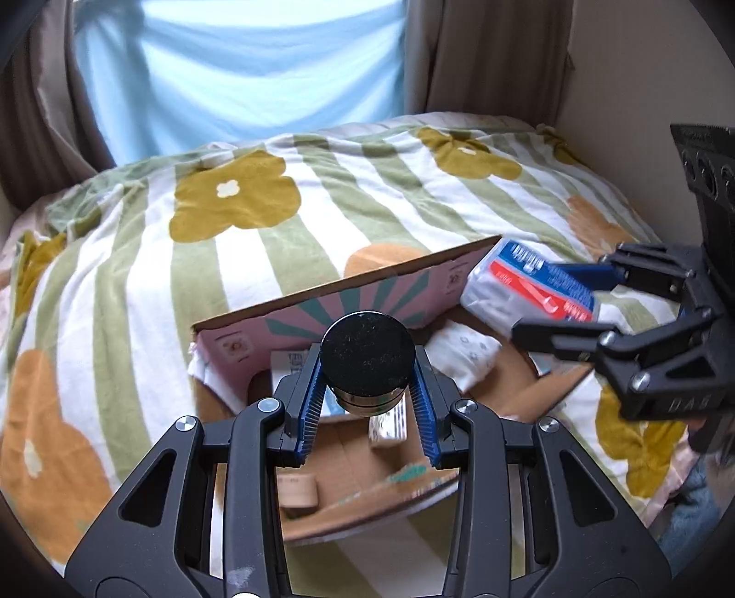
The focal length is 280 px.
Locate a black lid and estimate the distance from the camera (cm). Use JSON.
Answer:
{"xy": [368, 357], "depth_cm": 9.7}

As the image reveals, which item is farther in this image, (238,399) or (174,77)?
(174,77)

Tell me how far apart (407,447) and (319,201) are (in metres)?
0.39

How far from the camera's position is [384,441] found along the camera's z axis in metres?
0.21

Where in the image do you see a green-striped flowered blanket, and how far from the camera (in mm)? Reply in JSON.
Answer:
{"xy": [239, 216], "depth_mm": 414}

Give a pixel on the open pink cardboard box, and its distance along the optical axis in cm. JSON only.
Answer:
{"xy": [322, 299], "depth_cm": 23.2}

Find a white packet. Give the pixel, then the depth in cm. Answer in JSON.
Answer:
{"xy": [460, 357], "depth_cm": 25.3}

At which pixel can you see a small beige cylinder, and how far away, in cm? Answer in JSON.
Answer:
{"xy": [299, 490], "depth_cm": 17.3}

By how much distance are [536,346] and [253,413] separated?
4.77 inches

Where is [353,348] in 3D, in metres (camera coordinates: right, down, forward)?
(-0.006, 0.024, 0.099)

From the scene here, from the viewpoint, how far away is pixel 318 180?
1.617ft

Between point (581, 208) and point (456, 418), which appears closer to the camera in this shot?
point (456, 418)

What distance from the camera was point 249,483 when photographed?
4.8 centimetres

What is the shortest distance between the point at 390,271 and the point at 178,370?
0.796 feet

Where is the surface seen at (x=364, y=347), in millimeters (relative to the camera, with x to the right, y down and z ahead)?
(-1, 24, 99)

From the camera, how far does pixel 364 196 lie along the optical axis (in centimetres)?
47.9

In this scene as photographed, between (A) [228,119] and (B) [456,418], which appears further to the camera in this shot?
(A) [228,119]

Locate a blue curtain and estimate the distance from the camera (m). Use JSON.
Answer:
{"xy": [239, 69], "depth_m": 0.620}

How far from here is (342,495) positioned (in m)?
0.19

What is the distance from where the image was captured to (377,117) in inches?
37.36

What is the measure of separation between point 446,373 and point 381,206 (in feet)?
0.98

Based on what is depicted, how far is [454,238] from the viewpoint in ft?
1.35

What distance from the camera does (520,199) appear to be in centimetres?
51.1
